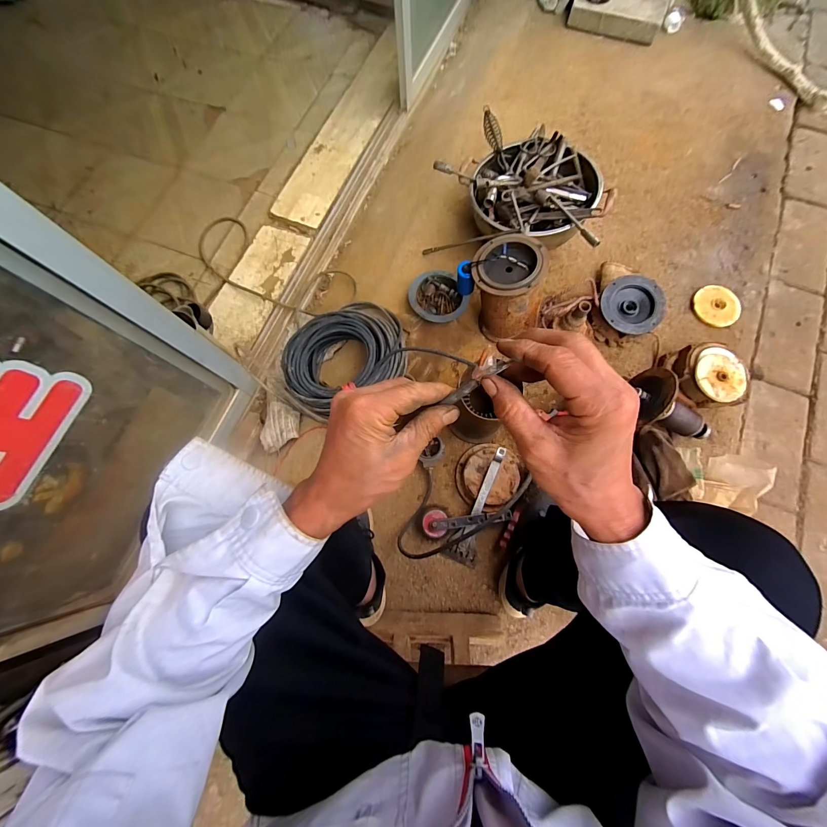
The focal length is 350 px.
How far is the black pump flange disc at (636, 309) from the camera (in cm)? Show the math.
Edges: (599, 305), (665, 305)
Actual size ≈ 15.5 cm
Apparent size = 665 − 599 = 66 px
Distance = focal length × actual size ÷ apparent size = 350 × 15.5 ÷ 66 = 82.2 cm
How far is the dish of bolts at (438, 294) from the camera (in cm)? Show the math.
Edges: (407, 297), (469, 297)
Actual size ≈ 15.7 cm
Apparent size = 469 − 407 = 62 px
Distance = focal length × actual size ÷ apparent size = 350 × 15.7 ÷ 62 = 88.6 cm
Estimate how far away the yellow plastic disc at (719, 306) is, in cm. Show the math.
Edges: (691, 306), (741, 306)
Actual size ≈ 12.5 cm
Apparent size = 741 − 691 = 50 px
Distance = focal length × actual size ÷ apparent size = 350 × 12.5 ÷ 50 = 87.5 cm
